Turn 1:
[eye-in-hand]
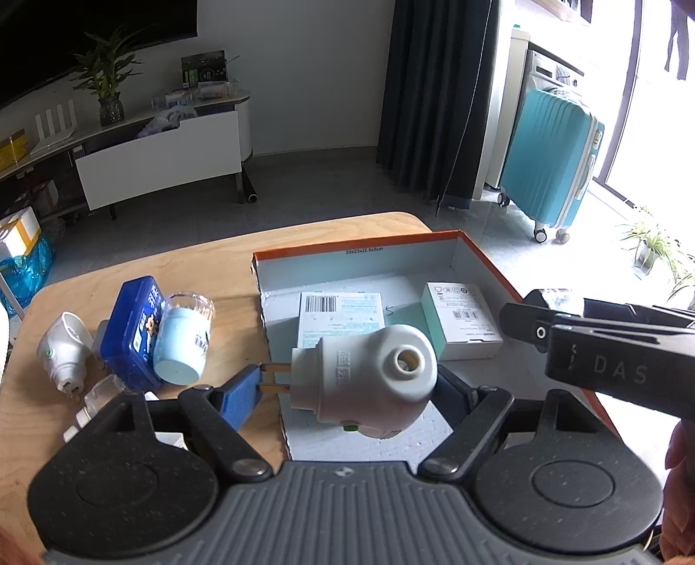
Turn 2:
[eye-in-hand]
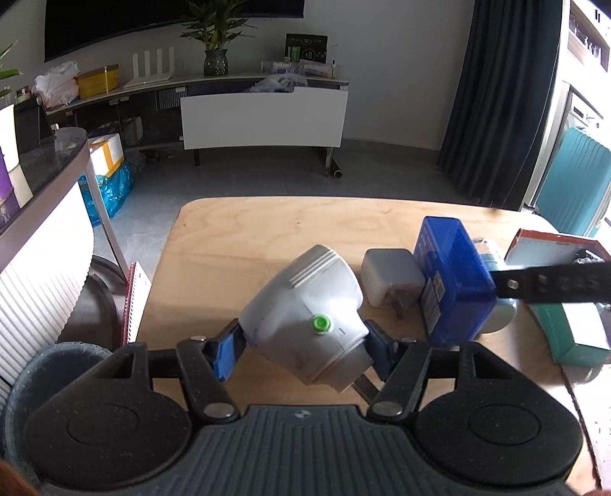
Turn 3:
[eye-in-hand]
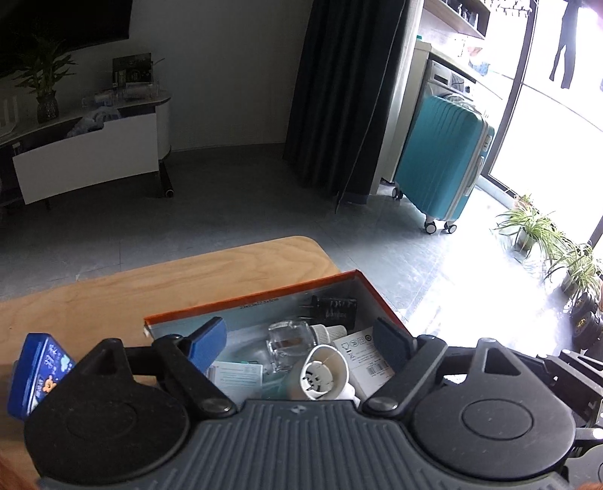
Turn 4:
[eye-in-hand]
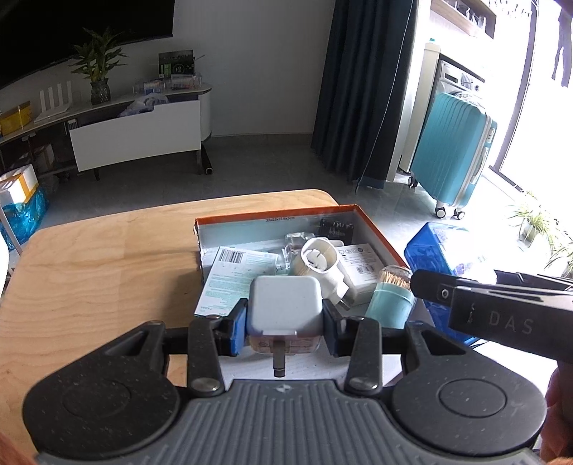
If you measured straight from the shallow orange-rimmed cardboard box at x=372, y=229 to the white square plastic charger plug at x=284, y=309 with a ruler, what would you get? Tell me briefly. Best guess: 25.0 centimeters.
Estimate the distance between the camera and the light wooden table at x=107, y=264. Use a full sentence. The camera is 30.0 centimeters from the light wooden table at x=107, y=264.
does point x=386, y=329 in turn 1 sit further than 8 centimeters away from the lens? Yes
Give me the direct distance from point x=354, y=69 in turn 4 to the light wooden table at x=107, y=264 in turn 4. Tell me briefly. I'd say 131.2 centimeters.
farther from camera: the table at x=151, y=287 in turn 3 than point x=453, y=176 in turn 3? No
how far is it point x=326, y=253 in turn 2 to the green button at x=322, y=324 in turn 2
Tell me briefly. That's roughly 3.3 centimeters.
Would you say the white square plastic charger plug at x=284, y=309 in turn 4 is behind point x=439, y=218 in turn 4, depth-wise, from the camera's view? No
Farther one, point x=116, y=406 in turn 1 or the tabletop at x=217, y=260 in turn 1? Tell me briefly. The farther one is the tabletop at x=217, y=260 in turn 1.
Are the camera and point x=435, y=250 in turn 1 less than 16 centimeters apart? No
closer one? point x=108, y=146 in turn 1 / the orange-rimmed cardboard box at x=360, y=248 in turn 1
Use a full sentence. That would be the orange-rimmed cardboard box at x=360, y=248 in turn 1.
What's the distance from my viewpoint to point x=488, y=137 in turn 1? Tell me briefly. 113.5 centimeters or so.
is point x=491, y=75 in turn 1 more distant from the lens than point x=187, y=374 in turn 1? Yes
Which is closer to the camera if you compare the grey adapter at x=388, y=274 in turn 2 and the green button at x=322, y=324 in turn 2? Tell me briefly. Looks like the green button.
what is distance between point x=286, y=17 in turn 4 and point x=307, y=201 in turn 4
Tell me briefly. I'd say 134.2 centimeters.
